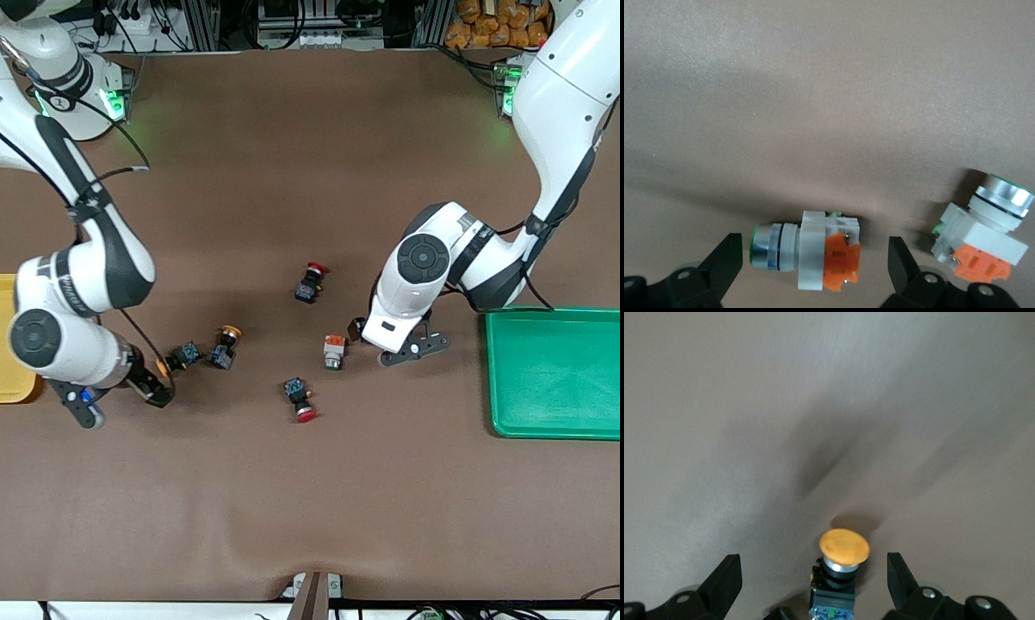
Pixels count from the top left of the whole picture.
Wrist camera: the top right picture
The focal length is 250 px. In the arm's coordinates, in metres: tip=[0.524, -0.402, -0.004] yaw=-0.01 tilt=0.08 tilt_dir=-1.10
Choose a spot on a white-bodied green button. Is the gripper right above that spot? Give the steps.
White-bodied green button: pixel (806, 250)
Where the gripper would land: (815, 250)
Gap right in the image ≈ -0.003 m
Gap up in the image ≈ 0.017 m
Image right, in the arm's axes = (cos(yaw), sin(yaw)) = (cos(-0.01), sin(-0.01)) = (1.000, -0.010)
Image up, in the arm's axes = (-sin(yaw), cos(yaw)) = (0.010, 1.000)
Move = gap right * image right + gap up * image up = -0.003 * (1.000, -0.010) + 0.017 * (0.010, 1.000) = (-0.003, 0.017) m
New position = tip + move = (0.524, -0.402) + (-0.003, 0.017) = (0.521, -0.385) m
Distance to move = sqrt((-0.003)^2 + 0.017^2) = 0.017 m
Lined up (within 0.02 m)? 0.017 < 0.02, so yes
